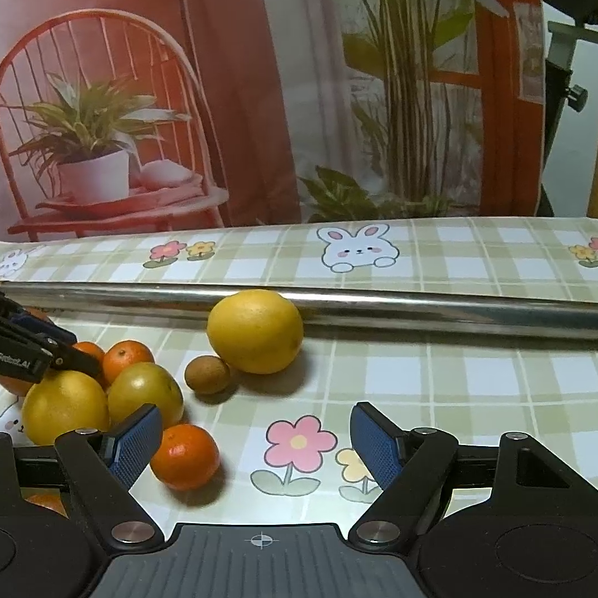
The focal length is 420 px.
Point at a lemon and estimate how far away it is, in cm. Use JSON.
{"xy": [255, 328], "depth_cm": 24.5}
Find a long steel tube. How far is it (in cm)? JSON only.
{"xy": [336, 308], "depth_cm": 27.8}
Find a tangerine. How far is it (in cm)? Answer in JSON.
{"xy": [184, 462], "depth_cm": 20.2}
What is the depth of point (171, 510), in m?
0.21
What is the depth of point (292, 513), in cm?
19.6
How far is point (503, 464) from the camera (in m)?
0.07
